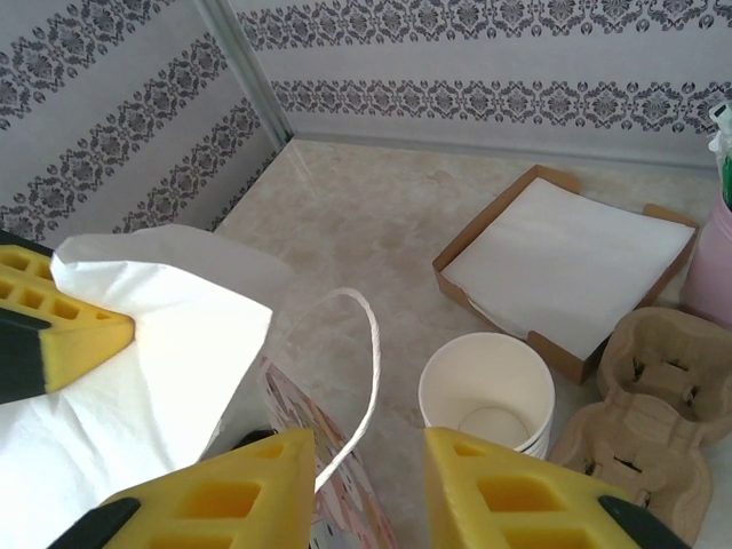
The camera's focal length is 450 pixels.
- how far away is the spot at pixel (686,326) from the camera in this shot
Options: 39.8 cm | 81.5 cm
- 39.8 cm
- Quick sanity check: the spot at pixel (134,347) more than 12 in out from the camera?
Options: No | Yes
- No
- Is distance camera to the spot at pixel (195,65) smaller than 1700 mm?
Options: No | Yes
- Yes
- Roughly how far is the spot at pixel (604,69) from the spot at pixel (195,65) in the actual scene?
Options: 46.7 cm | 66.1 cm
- 66.1 cm
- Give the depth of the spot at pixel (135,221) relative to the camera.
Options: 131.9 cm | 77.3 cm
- 77.3 cm
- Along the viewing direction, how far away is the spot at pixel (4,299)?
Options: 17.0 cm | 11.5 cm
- 17.0 cm
